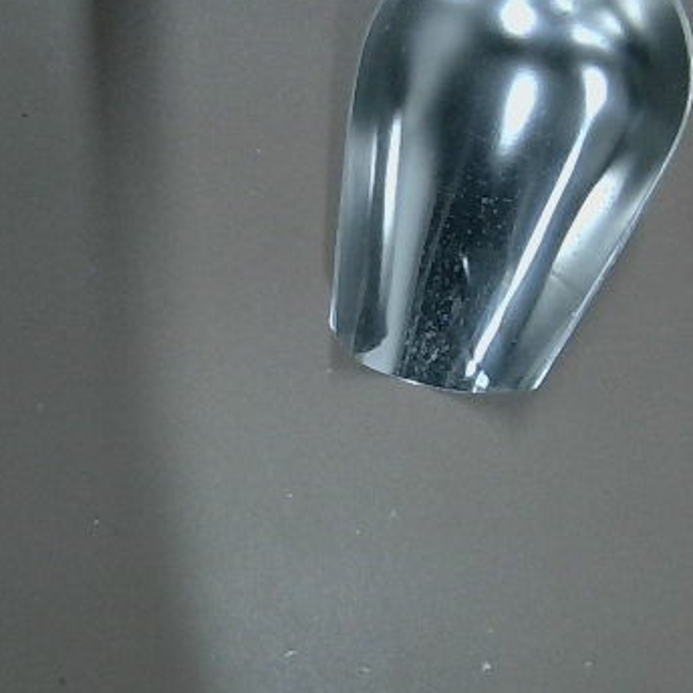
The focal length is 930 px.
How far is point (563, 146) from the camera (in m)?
0.281
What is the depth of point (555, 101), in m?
0.278
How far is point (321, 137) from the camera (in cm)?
30.8
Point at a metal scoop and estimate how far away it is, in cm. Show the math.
Position in the image: (514, 160)
Edges: (359, 68), (679, 140)
Size in the image = sqrt((679 - 359)^2 + (140 - 68)^2) = 328 px
True size: about 9.8 cm
Distance = focal length * true size / size in the image = 930 * 9.8 / 328 = 27.8 cm
